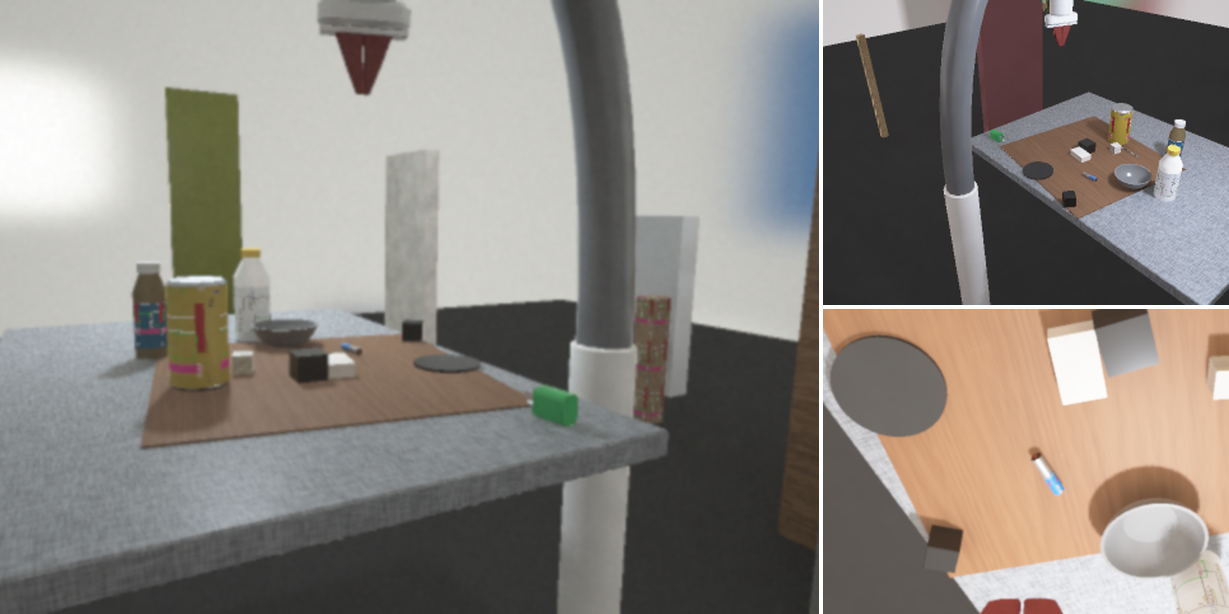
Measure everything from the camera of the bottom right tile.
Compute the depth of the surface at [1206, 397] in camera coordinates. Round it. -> About 45 centimeters
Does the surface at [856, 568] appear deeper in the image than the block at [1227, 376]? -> Yep
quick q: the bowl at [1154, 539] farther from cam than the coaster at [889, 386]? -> Yep
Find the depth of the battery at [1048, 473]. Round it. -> About 49 centimeters
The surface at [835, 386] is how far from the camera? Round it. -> About 45 centimeters
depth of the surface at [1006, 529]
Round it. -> About 55 centimeters
